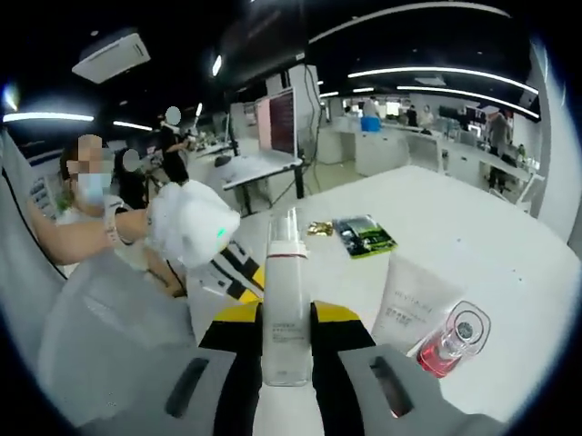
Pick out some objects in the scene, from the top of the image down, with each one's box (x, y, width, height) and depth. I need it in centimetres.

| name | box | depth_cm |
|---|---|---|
| computer monitor | [256, 87, 41, 71] | 62.0 |
| blue box | [361, 116, 20, 16] | 250.2 |
| white squeeze tube | [262, 208, 50, 178] | 8.5 |
| gold wrapped candy | [307, 222, 27, 14] | 49.1 |
| white squeeze tube | [372, 252, 91, 101] | 10.1 |

